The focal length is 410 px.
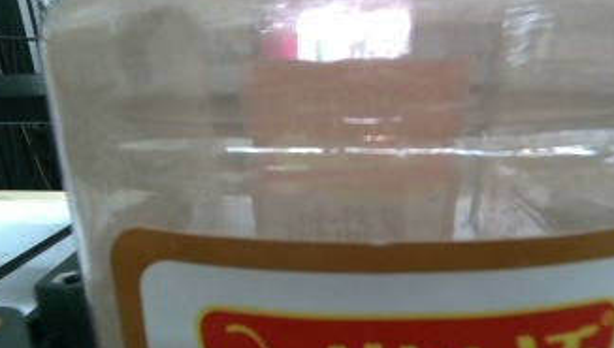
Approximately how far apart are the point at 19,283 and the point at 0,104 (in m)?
0.185

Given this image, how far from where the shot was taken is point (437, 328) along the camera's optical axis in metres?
0.031

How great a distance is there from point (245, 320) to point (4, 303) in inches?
13.52

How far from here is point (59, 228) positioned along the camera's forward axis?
42.1cm

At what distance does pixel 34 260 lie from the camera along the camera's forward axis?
35.3 centimetres

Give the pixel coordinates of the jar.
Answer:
(379, 153)

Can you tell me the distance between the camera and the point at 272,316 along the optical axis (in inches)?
1.27

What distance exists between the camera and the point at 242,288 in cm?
3.2

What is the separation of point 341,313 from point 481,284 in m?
0.011

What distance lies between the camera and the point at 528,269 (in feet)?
0.100

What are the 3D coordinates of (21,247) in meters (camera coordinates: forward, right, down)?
(0.383, -0.261, 0.068)

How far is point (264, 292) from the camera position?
32 mm

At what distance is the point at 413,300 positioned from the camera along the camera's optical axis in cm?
3.0

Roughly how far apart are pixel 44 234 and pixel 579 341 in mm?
471

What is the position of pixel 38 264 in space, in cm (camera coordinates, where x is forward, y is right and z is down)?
(34.8, -22.4, 7.6)
